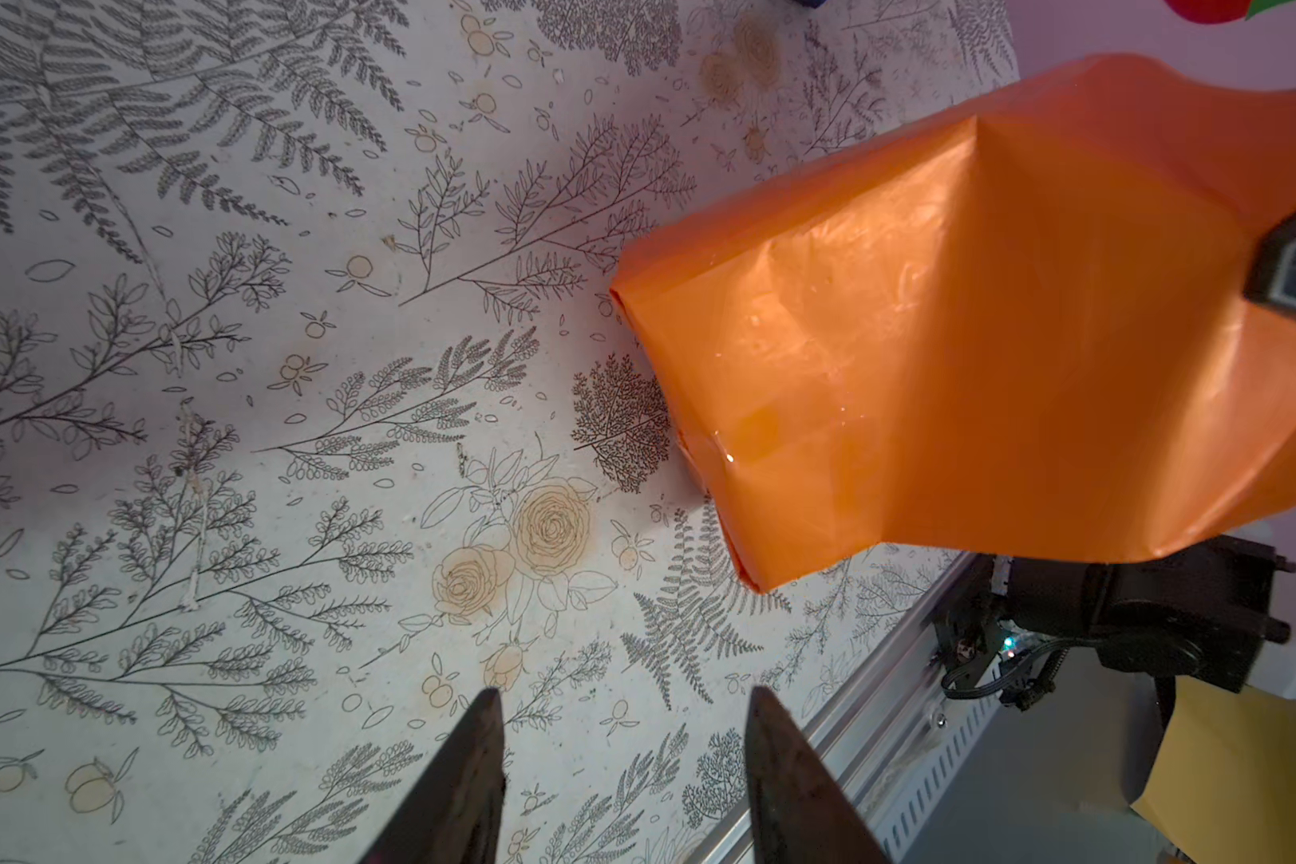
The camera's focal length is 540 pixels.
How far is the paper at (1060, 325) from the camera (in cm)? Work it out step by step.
True size ≈ 13.9 cm
Opposite edges: (979, 96), (1144, 560)
Size in the image = sqrt((1144 - 979)^2 + (560 - 96)^2) = 492 px
Depth = focal length * true size / size in the image = 540 * 13.9 / 492 = 15.3 cm
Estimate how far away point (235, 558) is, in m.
0.180
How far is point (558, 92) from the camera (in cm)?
25.2
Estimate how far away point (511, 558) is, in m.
0.231
